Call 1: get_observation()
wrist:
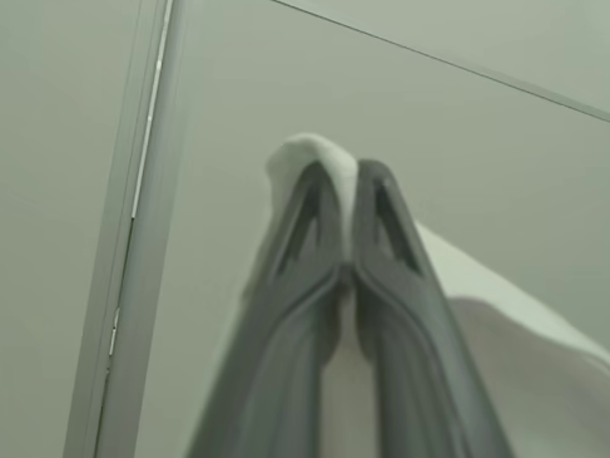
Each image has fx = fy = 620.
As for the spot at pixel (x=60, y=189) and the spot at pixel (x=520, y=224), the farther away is the spot at pixel (x=520, y=224).
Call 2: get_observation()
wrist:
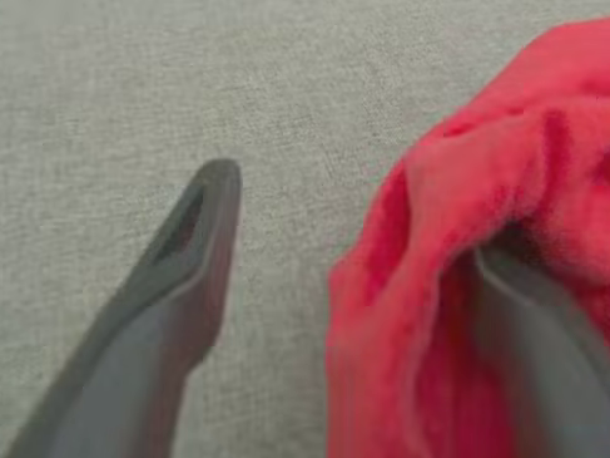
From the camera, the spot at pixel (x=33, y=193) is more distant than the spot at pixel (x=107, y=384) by 4 inches.
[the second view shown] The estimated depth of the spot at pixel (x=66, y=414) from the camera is 3 inches.
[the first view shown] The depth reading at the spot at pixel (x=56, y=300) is 22 inches.
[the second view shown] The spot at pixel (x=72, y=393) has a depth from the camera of 3 inches.
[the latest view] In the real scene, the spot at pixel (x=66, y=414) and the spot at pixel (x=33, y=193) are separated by 4 inches, point to point.
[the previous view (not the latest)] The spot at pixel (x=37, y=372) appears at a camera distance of 22 inches.
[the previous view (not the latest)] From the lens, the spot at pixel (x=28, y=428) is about 22 inches away.
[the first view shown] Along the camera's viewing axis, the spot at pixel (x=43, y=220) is 21 inches out.
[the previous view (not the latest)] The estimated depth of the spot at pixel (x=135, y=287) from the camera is 23 inches.
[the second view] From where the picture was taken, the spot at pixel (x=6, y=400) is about 5 inches away.
